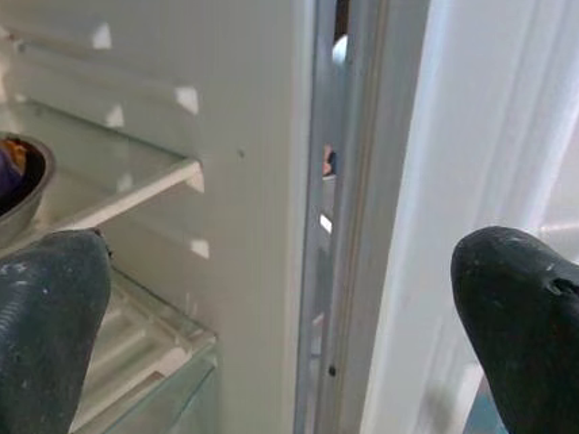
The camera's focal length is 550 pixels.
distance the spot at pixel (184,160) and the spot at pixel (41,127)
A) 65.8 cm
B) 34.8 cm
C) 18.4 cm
C
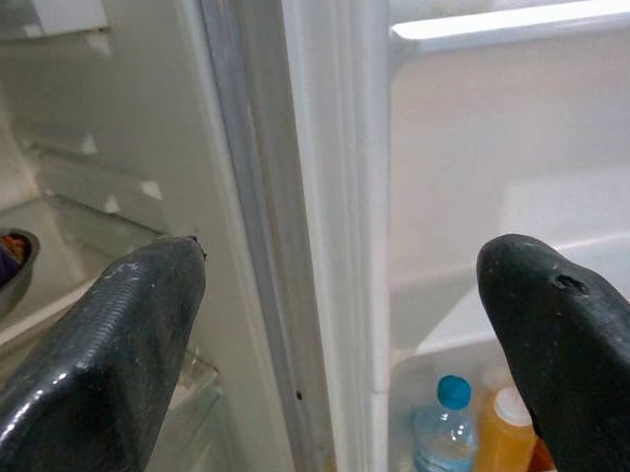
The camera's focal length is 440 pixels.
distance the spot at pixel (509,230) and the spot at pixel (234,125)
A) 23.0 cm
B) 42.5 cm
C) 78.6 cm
A
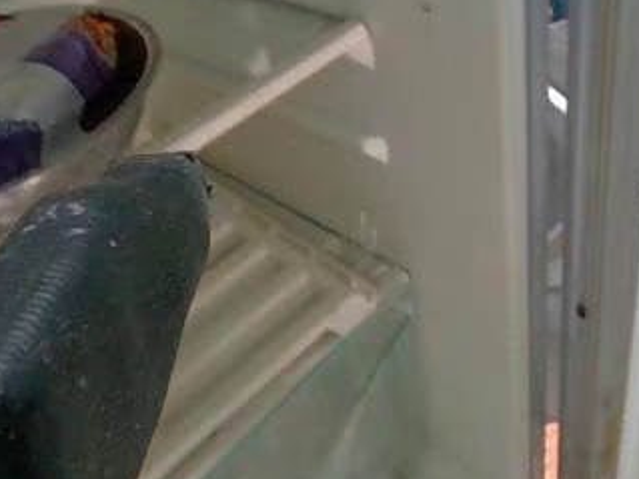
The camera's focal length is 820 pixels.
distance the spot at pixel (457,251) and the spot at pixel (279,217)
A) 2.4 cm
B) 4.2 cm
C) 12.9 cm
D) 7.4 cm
C
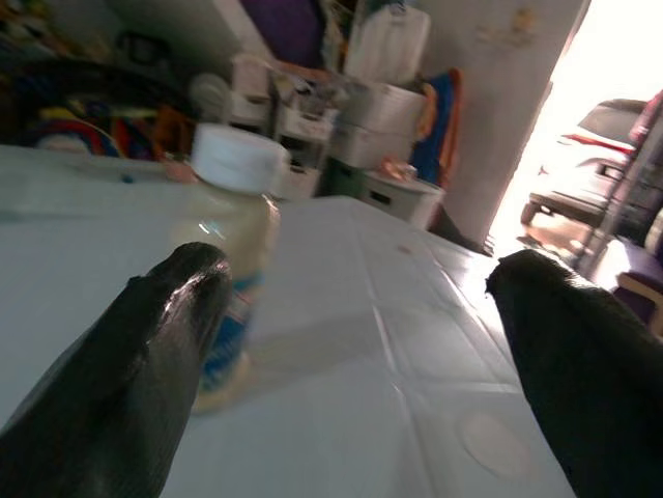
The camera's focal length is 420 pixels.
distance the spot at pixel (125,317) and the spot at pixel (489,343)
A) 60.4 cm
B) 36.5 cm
B
